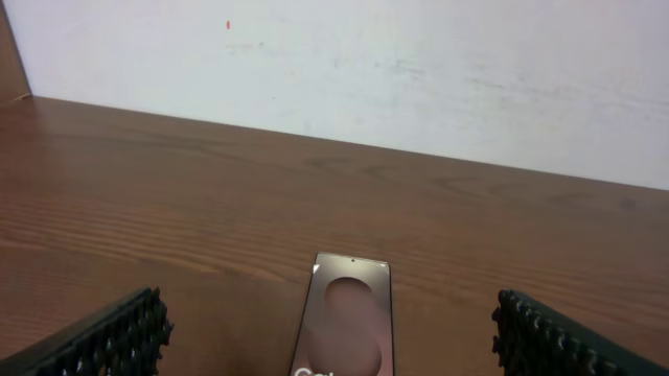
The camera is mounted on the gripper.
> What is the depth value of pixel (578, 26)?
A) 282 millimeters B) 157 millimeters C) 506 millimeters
C
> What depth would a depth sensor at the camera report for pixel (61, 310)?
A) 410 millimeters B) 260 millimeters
B
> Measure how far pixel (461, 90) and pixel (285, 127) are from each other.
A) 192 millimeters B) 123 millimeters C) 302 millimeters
C
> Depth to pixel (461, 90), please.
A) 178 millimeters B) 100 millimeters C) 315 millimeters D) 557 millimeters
D
